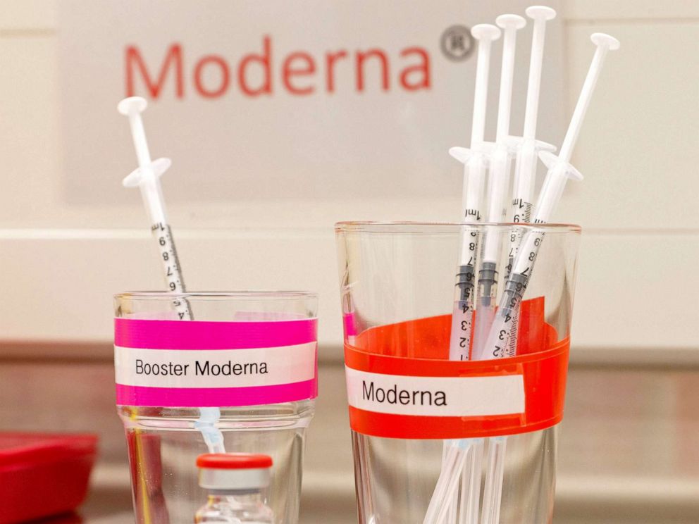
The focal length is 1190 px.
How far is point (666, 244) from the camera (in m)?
0.555
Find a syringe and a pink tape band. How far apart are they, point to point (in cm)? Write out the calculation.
Syringe: at (528, 141), depth ≈ 40.8 cm
Pink tape band: at (213, 334), depth ≈ 41.0 cm
Difference across the image ≈ 12.7 cm
Depth difference = 41.0 − 40.8 = 0.2 cm
Straight-line distance = √(difference across the image² + depth difference²) = √(12.7² + 0.2²) = 12.7 cm
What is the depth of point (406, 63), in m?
0.567
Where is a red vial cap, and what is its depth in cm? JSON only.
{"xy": [233, 460], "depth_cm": 35.9}
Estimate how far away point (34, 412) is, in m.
0.600
